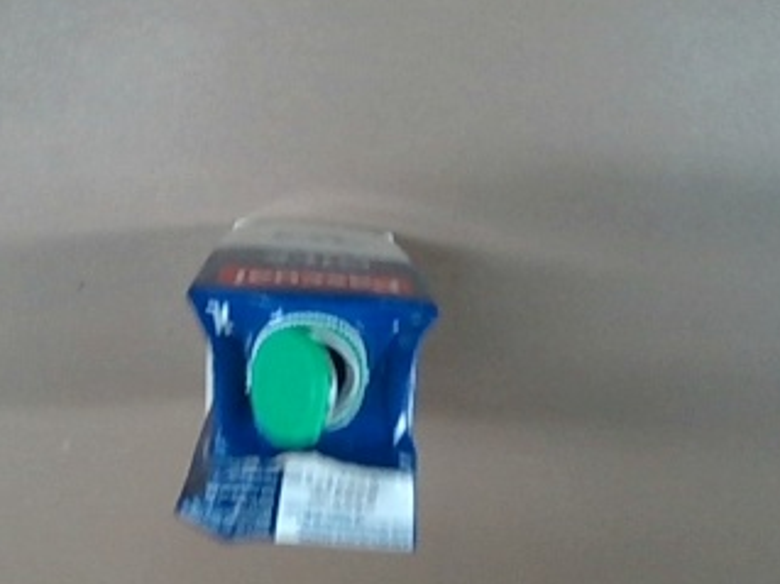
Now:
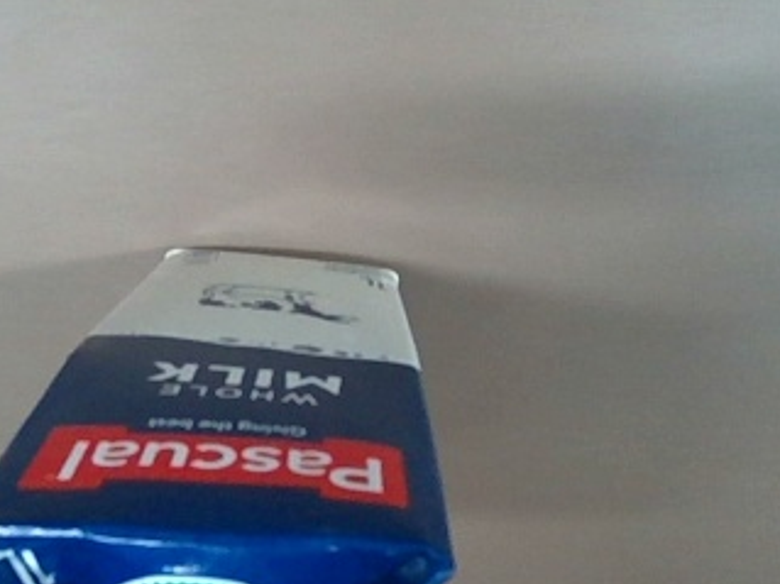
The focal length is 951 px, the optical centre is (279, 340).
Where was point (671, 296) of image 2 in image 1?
[682, 251]
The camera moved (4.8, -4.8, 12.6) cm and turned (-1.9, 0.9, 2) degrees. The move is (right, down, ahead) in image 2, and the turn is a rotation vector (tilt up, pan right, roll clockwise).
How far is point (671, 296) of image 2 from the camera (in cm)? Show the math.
In image 1: (682, 251)
Lens distortion: small
With the camera's turn undone = (682, 251) rotated by (1.9, -0.9, -2) degrees = (662, 206)
Parallax in y = 206 - 296 = -90 px
Pixels from centre = 206 - 340 = -134 px
Depth = (focal length × move down - pixels from centre × move ahead) / parallax = (951 × (-4.8) - (-134) × 12.6) / (-90) = (-4564.8 - (-1688.4)) / (-90) = -2876.4 / (-90) = 32.0 cm
